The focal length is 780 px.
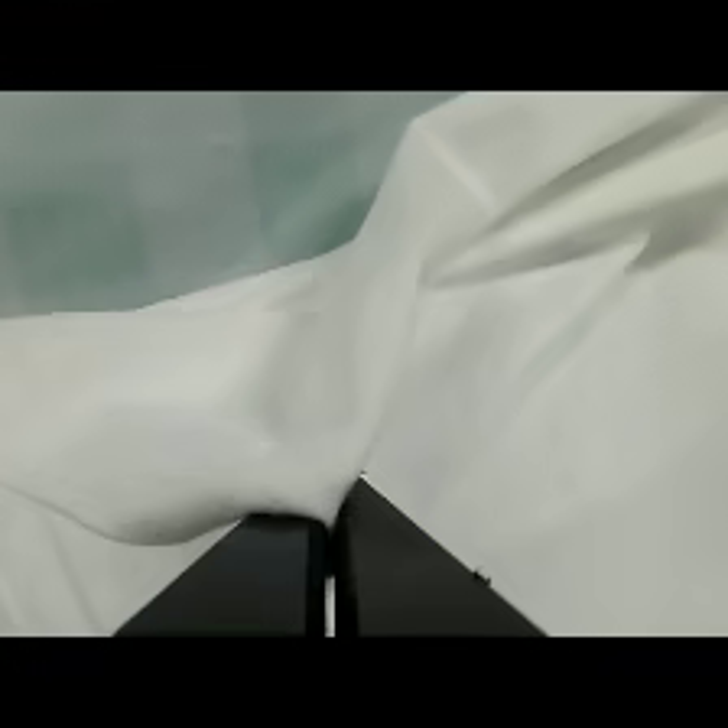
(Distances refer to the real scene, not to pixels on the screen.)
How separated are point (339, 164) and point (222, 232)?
4.7 centimetres

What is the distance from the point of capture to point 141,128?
23.6cm

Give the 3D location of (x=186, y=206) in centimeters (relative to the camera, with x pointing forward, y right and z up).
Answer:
(24.4, -4.7, 5.3)

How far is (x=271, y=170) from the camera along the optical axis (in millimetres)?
254

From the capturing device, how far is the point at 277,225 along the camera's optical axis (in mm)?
256

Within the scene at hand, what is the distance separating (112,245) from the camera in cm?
23.5

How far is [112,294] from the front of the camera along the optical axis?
236 mm

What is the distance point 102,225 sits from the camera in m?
0.234

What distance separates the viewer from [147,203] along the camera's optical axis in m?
0.239

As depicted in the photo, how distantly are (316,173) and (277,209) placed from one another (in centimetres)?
1.9

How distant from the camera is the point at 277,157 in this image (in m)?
0.255

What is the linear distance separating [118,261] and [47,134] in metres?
0.041

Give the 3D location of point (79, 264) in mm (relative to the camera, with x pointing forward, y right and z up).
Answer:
(232, -77, 33)

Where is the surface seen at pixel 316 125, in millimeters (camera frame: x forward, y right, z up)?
(259, -7, 84)

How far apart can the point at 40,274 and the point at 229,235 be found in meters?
0.058

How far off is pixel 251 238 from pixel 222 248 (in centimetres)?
1.0

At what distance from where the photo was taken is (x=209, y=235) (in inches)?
9.73

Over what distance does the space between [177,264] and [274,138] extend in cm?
5.3
